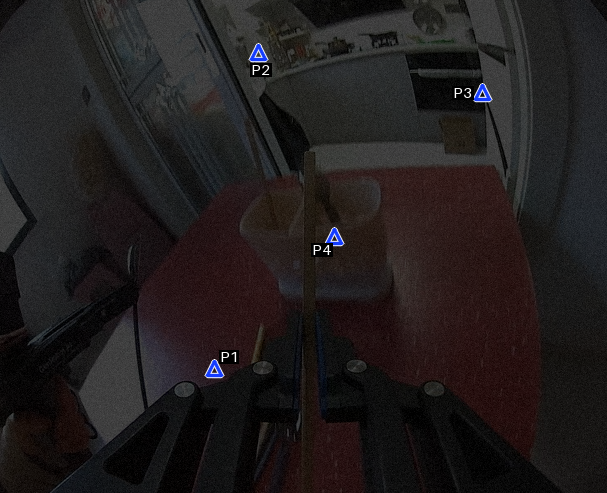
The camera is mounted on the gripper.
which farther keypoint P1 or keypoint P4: keypoint P1
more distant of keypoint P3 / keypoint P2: keypoint P2
